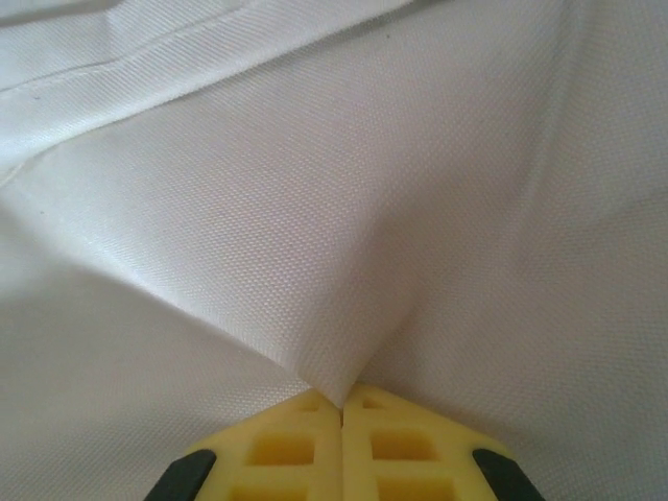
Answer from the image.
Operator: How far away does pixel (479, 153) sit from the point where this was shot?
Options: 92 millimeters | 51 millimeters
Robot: 92 millimeters
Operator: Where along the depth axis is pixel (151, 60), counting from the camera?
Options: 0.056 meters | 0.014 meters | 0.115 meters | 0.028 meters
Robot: 0.115 meters
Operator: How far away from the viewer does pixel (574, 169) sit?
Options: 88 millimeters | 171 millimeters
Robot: 88 millimeters
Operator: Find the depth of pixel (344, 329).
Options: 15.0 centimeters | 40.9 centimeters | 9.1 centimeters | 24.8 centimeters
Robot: 9.1 centimeters
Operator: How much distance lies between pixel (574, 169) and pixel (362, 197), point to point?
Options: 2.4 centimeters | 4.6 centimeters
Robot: 4.6 centimeters
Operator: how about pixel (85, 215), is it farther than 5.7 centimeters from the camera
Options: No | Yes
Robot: Yes
